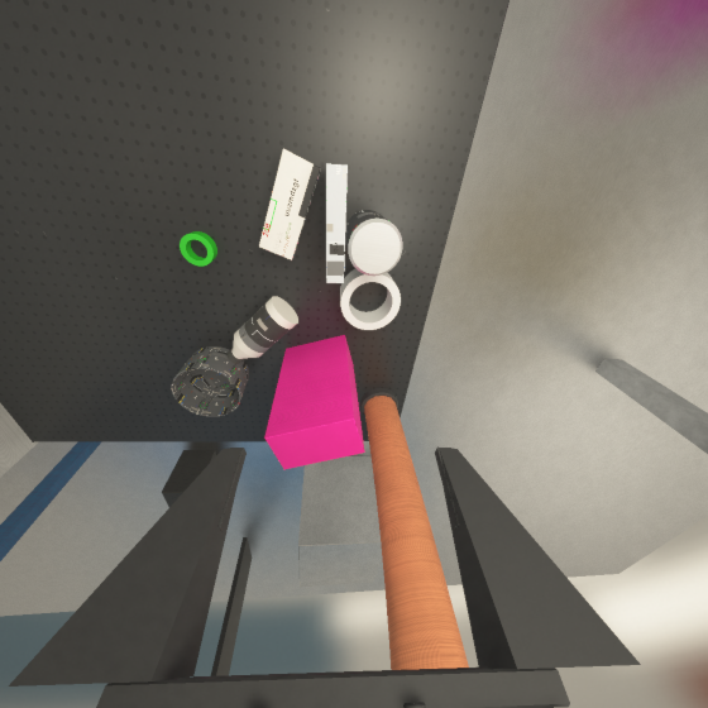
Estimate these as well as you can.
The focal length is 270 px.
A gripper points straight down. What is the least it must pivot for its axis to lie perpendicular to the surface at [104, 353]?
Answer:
0°
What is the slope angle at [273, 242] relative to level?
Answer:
0°
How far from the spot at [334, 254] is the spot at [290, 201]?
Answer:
108mm
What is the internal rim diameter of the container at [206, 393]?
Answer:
118mm
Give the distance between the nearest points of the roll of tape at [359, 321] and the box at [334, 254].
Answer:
23mm
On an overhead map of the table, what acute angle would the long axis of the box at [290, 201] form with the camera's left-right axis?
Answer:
66°
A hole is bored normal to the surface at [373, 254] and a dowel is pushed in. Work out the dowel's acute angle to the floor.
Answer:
90°
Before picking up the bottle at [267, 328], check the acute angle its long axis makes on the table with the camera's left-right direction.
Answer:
41°
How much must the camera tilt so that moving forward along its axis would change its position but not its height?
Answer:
56°
